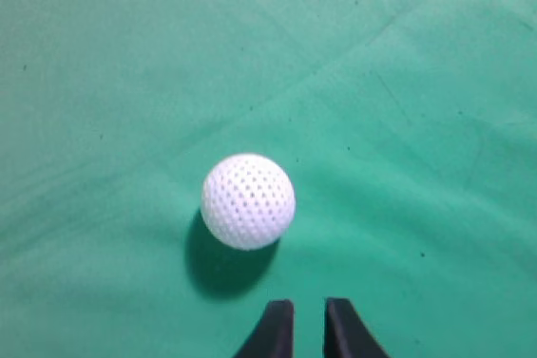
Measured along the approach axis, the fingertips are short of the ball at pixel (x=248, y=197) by 2.8 in.
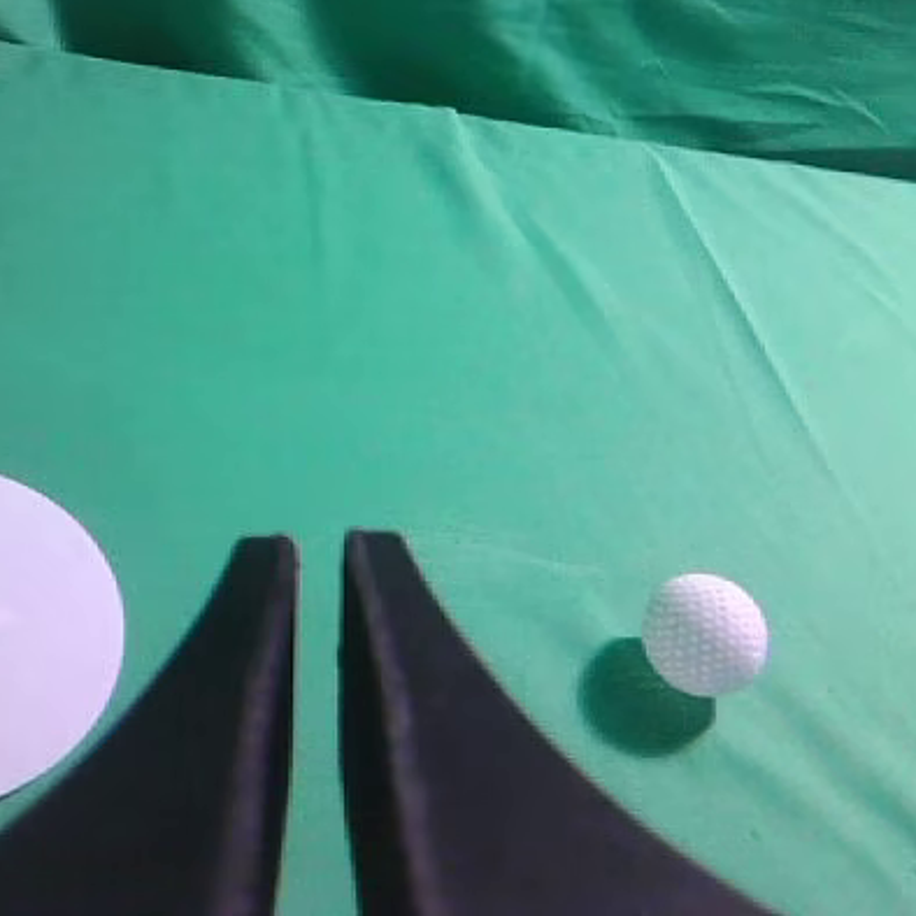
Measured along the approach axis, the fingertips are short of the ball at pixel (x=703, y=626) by 8.4 in.
